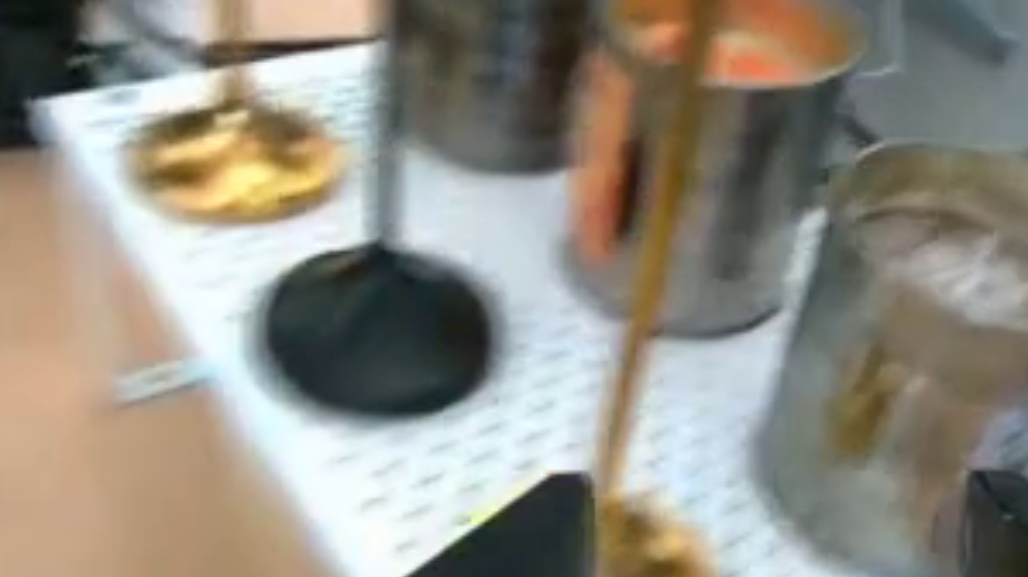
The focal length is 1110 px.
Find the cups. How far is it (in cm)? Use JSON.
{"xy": [947, 372], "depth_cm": 24.0}
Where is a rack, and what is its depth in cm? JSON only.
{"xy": [428, 510], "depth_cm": 27.3}
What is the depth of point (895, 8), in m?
3.051
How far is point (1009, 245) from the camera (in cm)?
28.0
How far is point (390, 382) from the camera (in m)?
0.292
